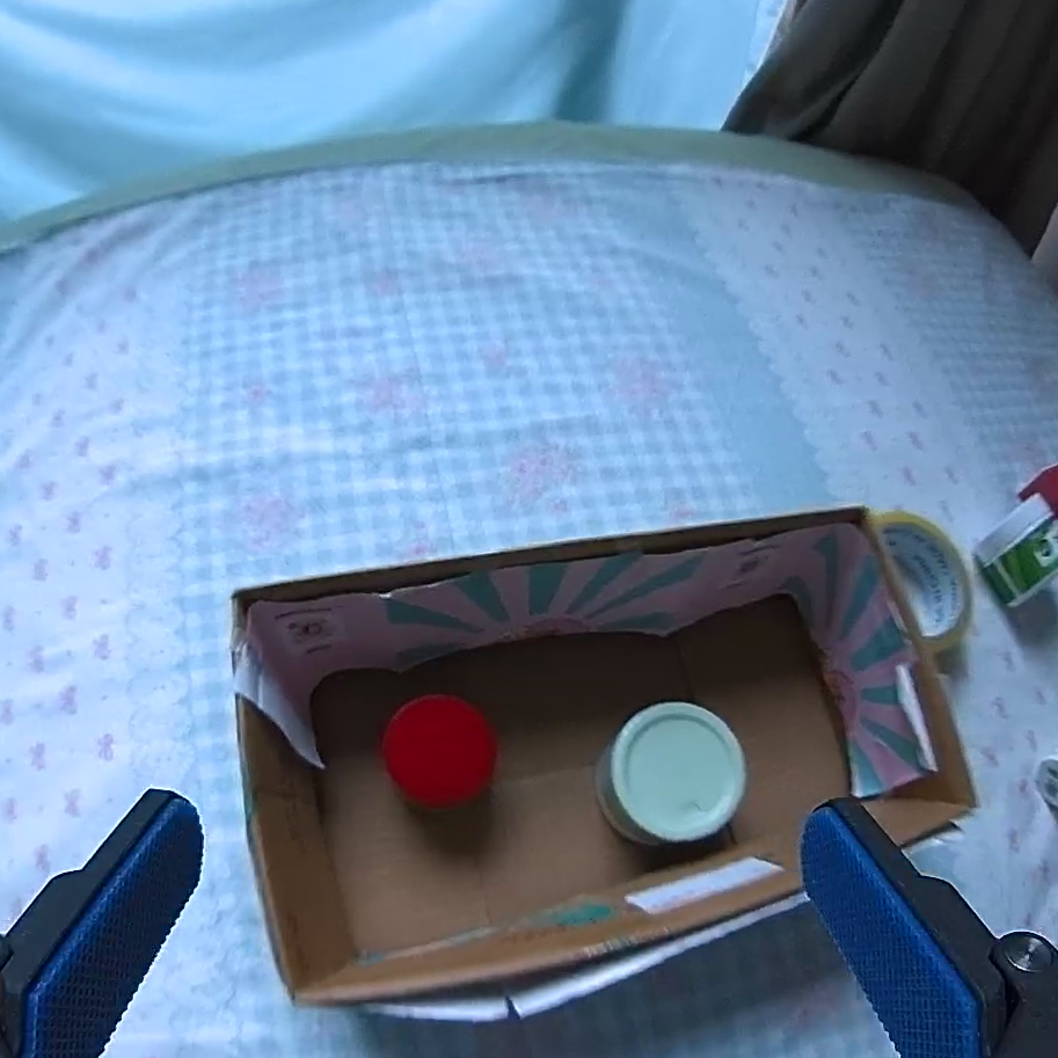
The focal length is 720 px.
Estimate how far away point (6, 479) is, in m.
0.41
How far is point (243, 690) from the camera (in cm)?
27.6
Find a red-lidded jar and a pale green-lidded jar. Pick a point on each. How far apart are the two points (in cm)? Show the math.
Red-lidded jar: at (438, 749), depth ≈ 32.8 cm
Pale green-lidded jar: at (676, 774), depth ≈ 33.7 cm
Difference in the image plane ≈ 11.6 cm
Depth difference = 33.7 - 32.8 = 0.9 cm
Straight-line distance = √(difference in the image plane² + depth difference²) = √(11.6² + 0.9²) = 11.6 cm
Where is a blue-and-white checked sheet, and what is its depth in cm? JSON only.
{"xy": [387, 376], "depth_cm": 46.4}
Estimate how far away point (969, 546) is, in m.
0.45
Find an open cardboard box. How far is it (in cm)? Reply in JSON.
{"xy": [297, 883], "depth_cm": 27.4}
